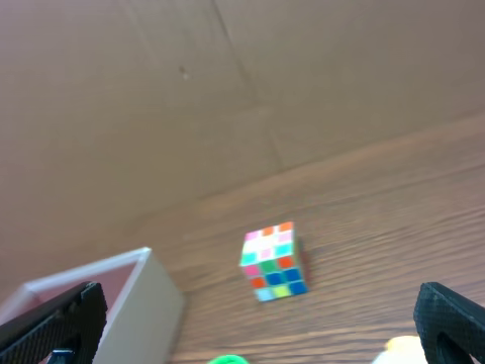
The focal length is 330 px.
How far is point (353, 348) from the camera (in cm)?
27.3
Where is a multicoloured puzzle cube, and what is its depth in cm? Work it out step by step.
Pixel: (271, 259)
Edges: (263, 228), (278, 297)
Apparent size = sqrt((278 - 263)^2 + (297 - 228)^2) = 71 px
Real size ≈ 7.6 cm
Distance = focal length * real size / apparent size = 330 * 7.6 / 71 = 35.3 cm
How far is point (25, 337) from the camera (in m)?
0.065
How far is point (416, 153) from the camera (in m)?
0.504
